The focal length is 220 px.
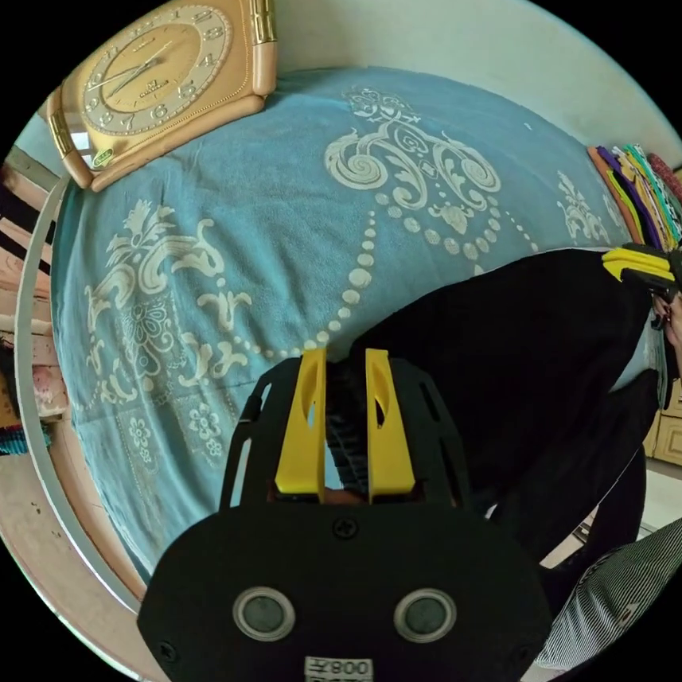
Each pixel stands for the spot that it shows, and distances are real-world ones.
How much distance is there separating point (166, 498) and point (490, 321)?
42.1 centimetres

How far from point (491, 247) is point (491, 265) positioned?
25 mm

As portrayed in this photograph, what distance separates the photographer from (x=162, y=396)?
187mm

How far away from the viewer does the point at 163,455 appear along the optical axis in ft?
0.598

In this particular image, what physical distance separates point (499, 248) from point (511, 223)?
0.057m

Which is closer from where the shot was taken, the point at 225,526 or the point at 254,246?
the point at 225,526

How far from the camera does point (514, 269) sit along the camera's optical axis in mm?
210

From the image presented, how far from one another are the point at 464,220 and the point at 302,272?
0.645 feet

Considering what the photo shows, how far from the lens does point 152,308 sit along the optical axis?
19.6 centimetres

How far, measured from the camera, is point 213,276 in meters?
0.202

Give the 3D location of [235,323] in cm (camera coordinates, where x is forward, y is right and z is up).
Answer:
(19.9, -9.9, 1.8)

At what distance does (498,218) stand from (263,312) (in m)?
0.306

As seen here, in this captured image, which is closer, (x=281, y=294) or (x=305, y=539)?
(x=305, y=539)

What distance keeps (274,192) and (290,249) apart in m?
0.079

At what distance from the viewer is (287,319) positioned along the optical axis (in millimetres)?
202

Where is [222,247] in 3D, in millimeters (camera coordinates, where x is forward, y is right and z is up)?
(204, -122, 99)

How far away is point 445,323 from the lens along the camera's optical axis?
199 mm

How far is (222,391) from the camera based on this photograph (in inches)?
7.62

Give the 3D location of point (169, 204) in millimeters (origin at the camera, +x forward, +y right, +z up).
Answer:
(205, -216, 178)

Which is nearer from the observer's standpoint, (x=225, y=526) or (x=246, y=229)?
(x=225, y=526)

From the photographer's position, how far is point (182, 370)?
19.4cm
